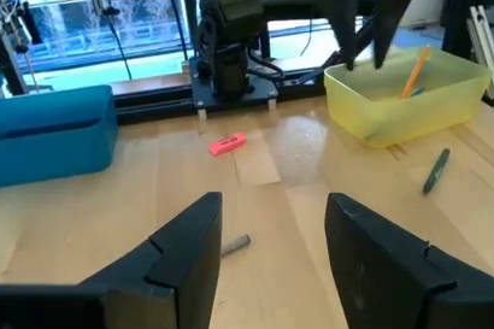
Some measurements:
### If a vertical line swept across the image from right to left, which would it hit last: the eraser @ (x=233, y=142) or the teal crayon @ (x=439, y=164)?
the eraser

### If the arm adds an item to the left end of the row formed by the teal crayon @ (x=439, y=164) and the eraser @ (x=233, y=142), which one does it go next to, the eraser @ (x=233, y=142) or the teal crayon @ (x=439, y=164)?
the eraser

